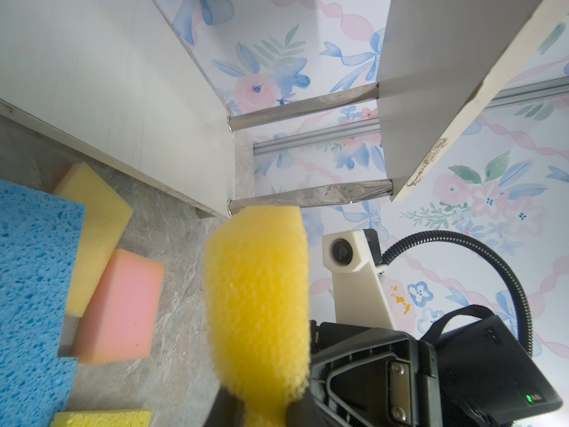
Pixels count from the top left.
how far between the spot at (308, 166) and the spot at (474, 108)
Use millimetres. 696 millimetres or so.
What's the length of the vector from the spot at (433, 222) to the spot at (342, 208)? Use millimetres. The distance is about 252 millimetres.
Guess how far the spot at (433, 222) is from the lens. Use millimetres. Depth: 733 millimetres.
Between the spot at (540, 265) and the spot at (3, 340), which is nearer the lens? The spot at (3, 340) is closer to the camera.
